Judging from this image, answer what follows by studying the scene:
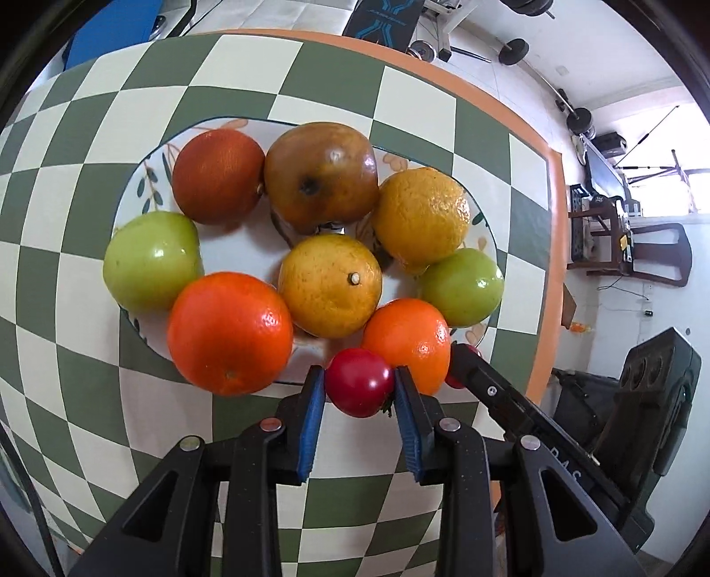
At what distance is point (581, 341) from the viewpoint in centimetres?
151.1

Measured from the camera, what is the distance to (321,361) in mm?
175

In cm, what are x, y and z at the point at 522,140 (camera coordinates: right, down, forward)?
(20.2, -19.7, 24.4)

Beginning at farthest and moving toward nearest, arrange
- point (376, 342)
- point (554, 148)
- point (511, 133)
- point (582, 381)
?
point (554, 148)
point (582, 381)
point (511, 133)
point (376, 342)

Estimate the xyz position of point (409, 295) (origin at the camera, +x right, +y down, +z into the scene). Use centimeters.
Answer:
(3.9, -0.5, 19.9)

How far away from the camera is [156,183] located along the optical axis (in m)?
0.128

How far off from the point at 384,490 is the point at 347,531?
0.227 ft

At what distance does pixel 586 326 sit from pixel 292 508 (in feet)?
6.426

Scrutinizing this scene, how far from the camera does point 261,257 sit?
16.5 centimetres

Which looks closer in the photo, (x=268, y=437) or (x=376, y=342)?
(x=268, y=437)

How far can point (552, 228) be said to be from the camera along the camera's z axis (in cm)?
26.6

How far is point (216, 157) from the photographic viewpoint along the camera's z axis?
0.105m

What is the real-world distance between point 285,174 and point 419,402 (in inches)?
4.29

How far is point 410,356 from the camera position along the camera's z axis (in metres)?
0.132

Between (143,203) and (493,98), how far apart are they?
36.2cm

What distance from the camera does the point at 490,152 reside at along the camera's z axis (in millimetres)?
227

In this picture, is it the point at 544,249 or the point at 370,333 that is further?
the point at 544,249
